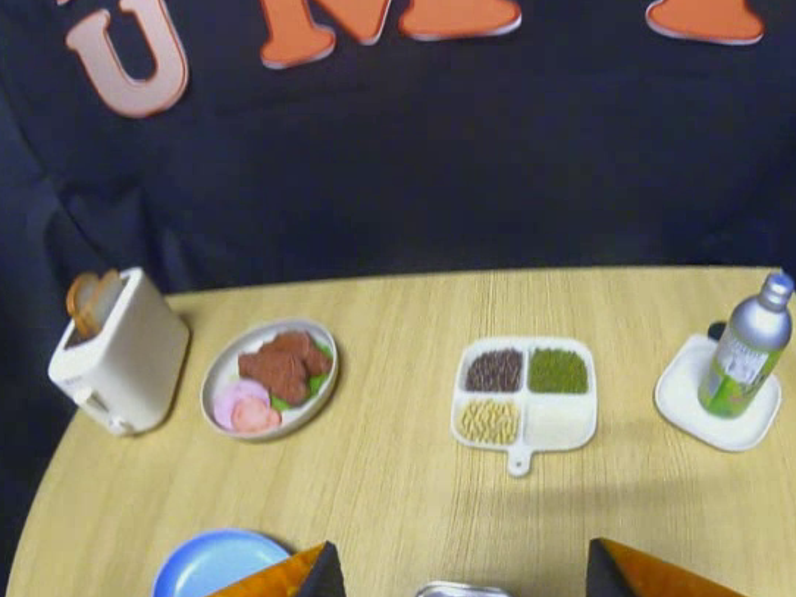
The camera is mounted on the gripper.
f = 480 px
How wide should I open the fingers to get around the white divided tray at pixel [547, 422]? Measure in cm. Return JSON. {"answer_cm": 14.9}
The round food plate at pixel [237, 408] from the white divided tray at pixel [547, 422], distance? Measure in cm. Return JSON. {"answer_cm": 37.3}
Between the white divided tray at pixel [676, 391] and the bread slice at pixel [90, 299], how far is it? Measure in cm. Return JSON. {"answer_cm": 72.0}
